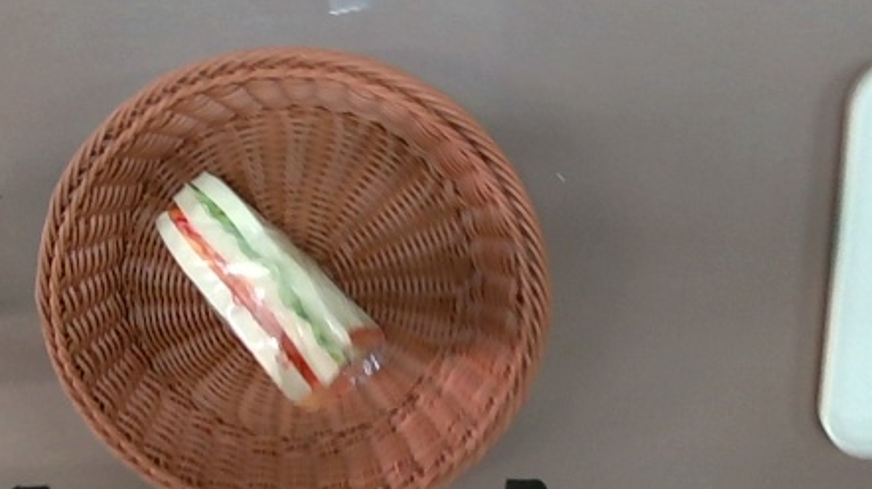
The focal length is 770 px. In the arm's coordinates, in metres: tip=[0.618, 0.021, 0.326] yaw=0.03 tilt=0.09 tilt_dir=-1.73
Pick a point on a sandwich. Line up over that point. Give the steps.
Sandwich: at (267, 286)
Spot straight below the gripper: (317, 169)
Gap right in the image ≈ -0.024 m
Gap up in the image ≈ -0.046 m
Image right, in the arm's axes = (cos(yaw), sin(yaw)) = (cos(0.03), sin(0.03)) = (1.000, 0.030)
Image up, in the arm's axes = (-sin(yaw), cos(yaw)) = (-0.030, 1.000)
Move = gap right × image right + gap up × image up = -0.024 × (1.000, 0.030) + (-0.046) × (-0.030, 1.000) = (-0.023, -0.047) m
Goal = tip + move = (0.618, 0.021) + (-0.023, -0.047) = (0.595, -0.026) m
Distance to move = √((-0.023)² + (-0.047)²) = 0.052 m
Lined up to begin with (within 0.02 m)? 0.052 ≥ 0.02, so no
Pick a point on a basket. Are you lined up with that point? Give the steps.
Basket: at (109, 381)
Spot straight below the gripper: (317, 169)
Gap right in the image ≈ -0.132 m
Gap up in the image ≈ -0.128 m
Image right, in the arm's axes = (cos(yaw), sin(yaw)) = (cos(0.03), sin(0.03)) = (1.000, 0.030)
Image up, in the arm's axes = (-sin(yaw), cos(yaw)) = (-0.030, 1.000)
Move = gap right × image right + gap up × image up = -0.132 × (1.000, 0.030) + (-0.128) × (-0.030, 1.000) = (-0.128, -0.132) m
Goal = tip + move = (0.618, 0.021) + (-0.128, -0.132) = (0.490, -0.111) m
Distance to move = √((-0.128)² + (-0.132)²) = 0.184 m
Lined up (within 0.02 m)? 0.184 ≥ 0.02, so no
